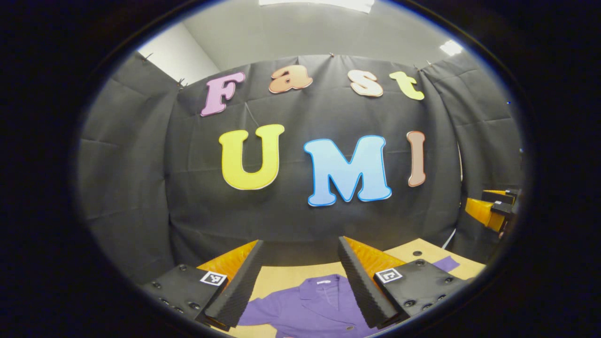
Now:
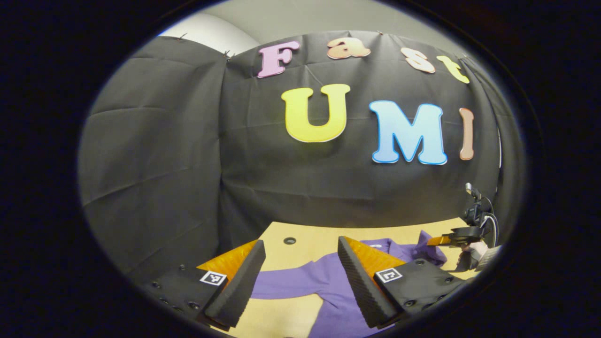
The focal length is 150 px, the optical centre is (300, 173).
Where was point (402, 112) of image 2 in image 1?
[338, 150]
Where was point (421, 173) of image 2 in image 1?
[363, 210]
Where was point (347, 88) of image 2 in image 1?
[281, 129]
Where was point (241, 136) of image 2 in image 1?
[183, 179]
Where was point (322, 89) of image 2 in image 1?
[257, 131]
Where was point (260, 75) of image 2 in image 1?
[203, 113]
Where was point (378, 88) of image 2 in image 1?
[316, 124]
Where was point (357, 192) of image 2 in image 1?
[296, 235]
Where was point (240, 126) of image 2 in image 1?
[183, 169]
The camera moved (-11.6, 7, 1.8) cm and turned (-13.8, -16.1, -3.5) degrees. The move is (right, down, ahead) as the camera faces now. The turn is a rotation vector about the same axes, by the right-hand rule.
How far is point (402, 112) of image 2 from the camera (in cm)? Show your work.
In image 1: (338, 150)
Lens distortion: too large to triangulate
Estimated depth: about 55.8 cm
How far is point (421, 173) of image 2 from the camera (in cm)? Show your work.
In image 1: (363, 210)
Lens distortion: too large to triangulate
Estimated depth: about 56.7 cm
